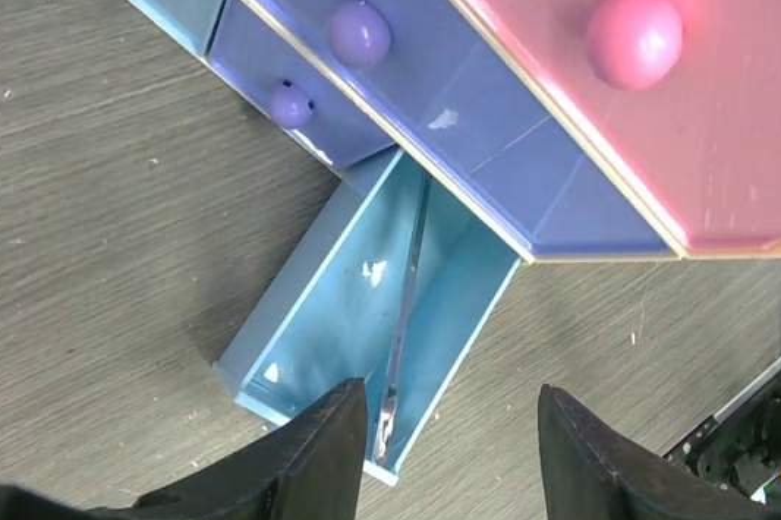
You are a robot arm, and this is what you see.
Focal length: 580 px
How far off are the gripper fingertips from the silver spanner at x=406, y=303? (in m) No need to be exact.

0.14 m

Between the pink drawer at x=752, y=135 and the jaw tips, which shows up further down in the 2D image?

the jaw tips

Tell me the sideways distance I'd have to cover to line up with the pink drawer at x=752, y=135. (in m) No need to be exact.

0.07 m right

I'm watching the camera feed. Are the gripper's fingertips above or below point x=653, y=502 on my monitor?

above

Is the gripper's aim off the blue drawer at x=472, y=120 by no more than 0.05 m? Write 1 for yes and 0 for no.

1

